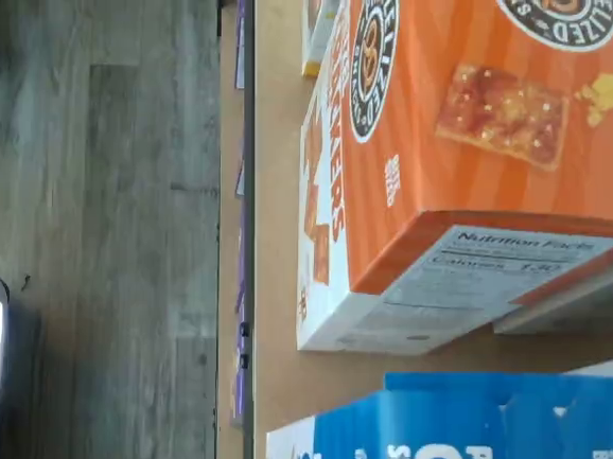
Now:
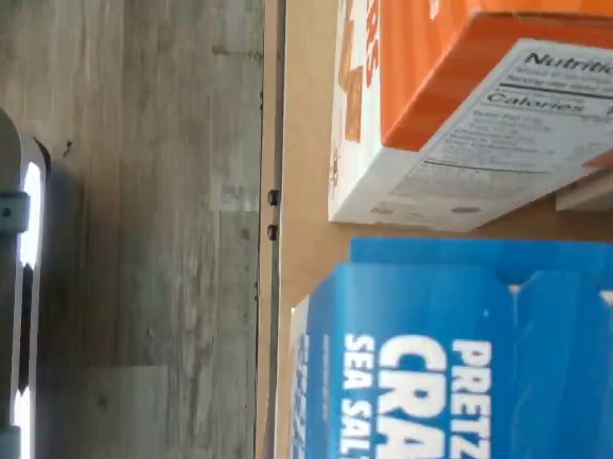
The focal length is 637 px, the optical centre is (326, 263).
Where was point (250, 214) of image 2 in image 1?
[208, 340]
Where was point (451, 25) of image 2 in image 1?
[404, 215]
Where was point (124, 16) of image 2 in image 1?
[86, 158]
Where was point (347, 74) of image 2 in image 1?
[313, 227]
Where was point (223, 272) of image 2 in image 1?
[179, 400]
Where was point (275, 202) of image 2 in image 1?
[246, 334]
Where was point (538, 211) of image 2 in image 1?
[480, 335]
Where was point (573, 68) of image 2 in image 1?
[492, 241]
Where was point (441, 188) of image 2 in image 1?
[398, 321]
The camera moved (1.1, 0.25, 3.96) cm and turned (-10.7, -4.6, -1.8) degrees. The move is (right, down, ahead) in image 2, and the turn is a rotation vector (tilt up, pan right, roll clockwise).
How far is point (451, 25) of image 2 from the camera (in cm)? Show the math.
Same point in image 1: (404, 215)
Lens distortion: small
Without the rotation = (404, 215) rotated by (10.7, 4.6, 1.8) degrees = (464, 94)
Parallax in y = 94 − 25 = 69 px
Pixels from centre = 94 − 263 = -169 px
Depth = (focal length × move down − pixels from centre × move ahead) / parallax = (637 × 0.25 − (-169) × 3.96) / 69 = (159.25 − (-669.24)) / 69 = 828.49 / 69 = 12.0 cm
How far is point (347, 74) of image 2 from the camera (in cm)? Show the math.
Same point in image 1: (313, 227)
Lens distortion: small
Without the rotation = (313, 227) rotated by (10.7, 4.6, 1.8) degrees = (368, 105)
Parallax in y = 105 − 74 = 31 px
Pixels from centre = 105 − 263 = -158 px
Depth = (focal length × move down − pixels from centre × move ahead) / parallax = (637 × 0.25 − (-158) × 3.96) / 31 = (159.25 − (-625.68)) / 31 = 784.93 / 31 = 25.3 cm
